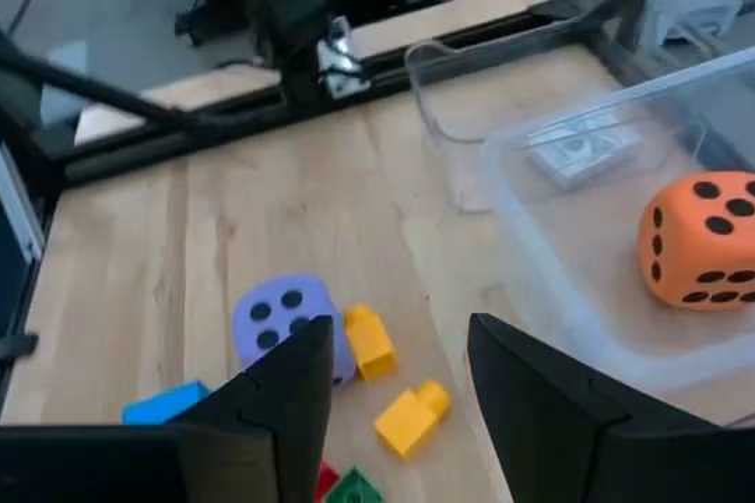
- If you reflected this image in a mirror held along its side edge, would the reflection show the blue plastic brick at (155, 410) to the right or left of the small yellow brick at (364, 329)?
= right
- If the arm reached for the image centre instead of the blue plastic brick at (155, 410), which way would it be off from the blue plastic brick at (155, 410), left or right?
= right
